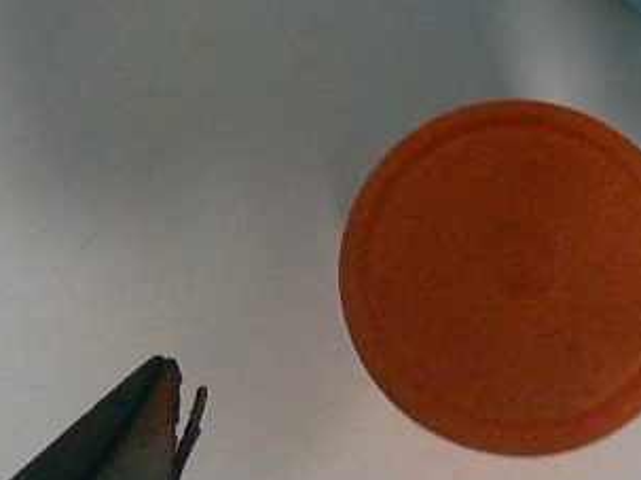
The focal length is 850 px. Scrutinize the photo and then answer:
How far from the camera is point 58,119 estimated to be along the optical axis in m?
0.198

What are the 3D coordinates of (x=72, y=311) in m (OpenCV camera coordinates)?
(-0.053, 0.015, 0.191)

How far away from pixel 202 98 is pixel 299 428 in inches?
3.04

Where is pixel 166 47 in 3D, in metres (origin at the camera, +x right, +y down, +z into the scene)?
(-0.036, -0.045, 0.200)

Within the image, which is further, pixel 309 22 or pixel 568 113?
pixel 309 22

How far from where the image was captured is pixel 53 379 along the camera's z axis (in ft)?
0.619

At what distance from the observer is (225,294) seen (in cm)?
18.9

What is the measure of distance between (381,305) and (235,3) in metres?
0.117

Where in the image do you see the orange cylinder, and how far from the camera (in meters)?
(519, 275), 0.106 meters

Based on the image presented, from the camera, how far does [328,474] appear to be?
0.599 feet

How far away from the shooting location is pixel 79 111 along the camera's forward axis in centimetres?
19.8

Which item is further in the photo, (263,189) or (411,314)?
(263,189)

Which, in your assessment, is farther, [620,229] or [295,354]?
[295,354]

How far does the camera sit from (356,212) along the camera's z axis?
111mm

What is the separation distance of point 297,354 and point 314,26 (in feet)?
0.249

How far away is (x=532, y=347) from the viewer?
10.4cm

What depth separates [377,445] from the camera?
183 millimetres

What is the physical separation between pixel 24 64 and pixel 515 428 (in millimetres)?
148
